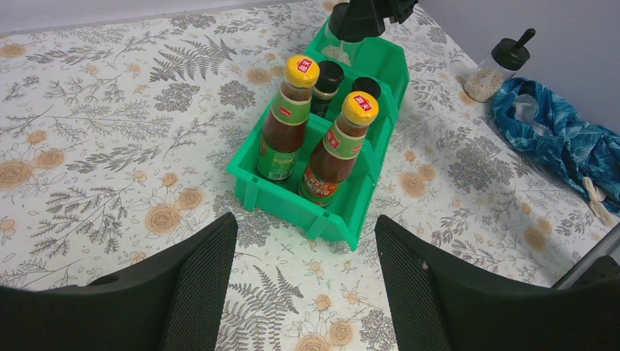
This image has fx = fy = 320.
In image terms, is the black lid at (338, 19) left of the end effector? no
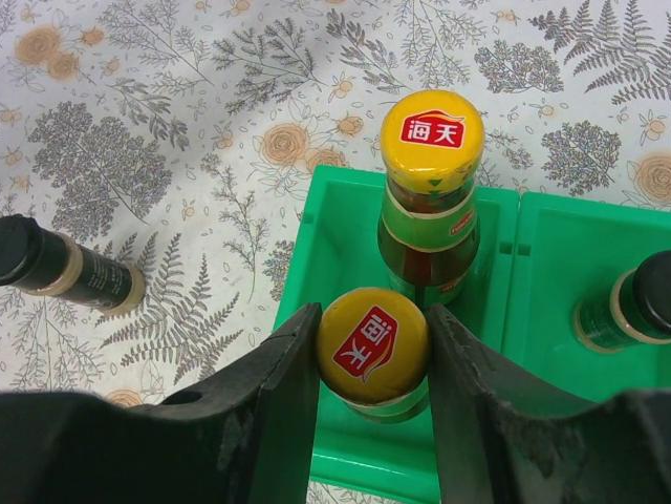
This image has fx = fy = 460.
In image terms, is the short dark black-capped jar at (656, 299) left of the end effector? no
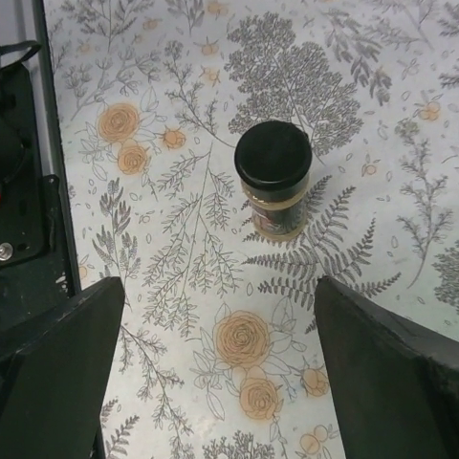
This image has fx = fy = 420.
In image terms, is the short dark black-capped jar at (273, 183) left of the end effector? no
